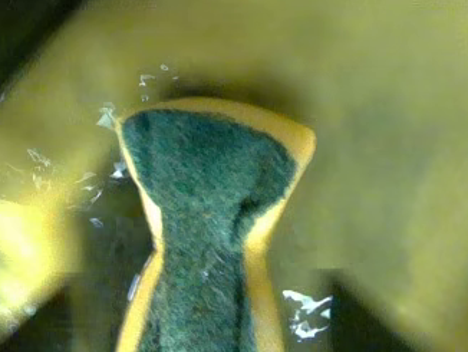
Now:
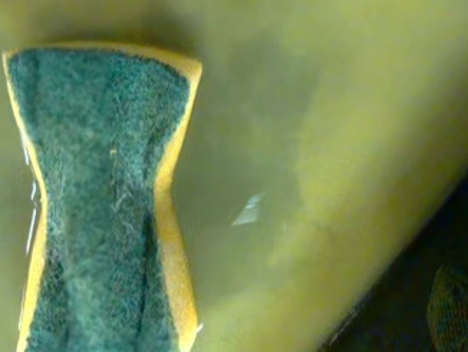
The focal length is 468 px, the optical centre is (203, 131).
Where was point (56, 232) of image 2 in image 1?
[156, 298]
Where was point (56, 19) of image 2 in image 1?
[165, 75]
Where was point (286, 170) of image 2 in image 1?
[395, 244]
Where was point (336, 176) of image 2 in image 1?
[451, 254]
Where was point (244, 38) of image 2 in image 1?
[358, 101]
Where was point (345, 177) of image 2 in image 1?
[461, 256]
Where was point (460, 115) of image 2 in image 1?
out of view
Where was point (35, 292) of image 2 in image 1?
out of view
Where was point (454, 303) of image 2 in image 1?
on the gripper
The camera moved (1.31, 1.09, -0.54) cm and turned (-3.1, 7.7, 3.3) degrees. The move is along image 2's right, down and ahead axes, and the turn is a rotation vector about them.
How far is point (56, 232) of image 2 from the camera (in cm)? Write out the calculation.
Same point in image 1: (156, 298)
Lens distortion: small
Corrected for the turn = (156, 298) rotated by (3.1, -7.7, -3.3) degrees = (102, 277)
Disparity in x = 102 − 56 = 46 px
Pixels from centre = 102 − 203 = -101 px
Depth = (focal length × move right − pixels from centre × move ahead) / disparity = (468 × 1.31 − (-101) × (-0.54)) / 46 = (613.08 − 54.54) / 46 = 558.54 / 46 = 12.1 cm
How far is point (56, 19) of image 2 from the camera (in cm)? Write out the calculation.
Same point in image 1: (165, 75)
Lens distortion: small
Corrected for the turn = (165, 75) rotated by (3.1, -7.7, -3.3) degrees = (96, 52)
Disparity in x = 96 − 56 = 40 px
Pixels from centre = 96 − 203 = -107 px
Depth = (focal length × move right − pixels from centre × move ahead) / disparity = (468 × 1.31 − (-107) × (-0.54)) / 40 = (613.08 − 57.78) / 40 = 555.3 / 40 = 13.9 cm
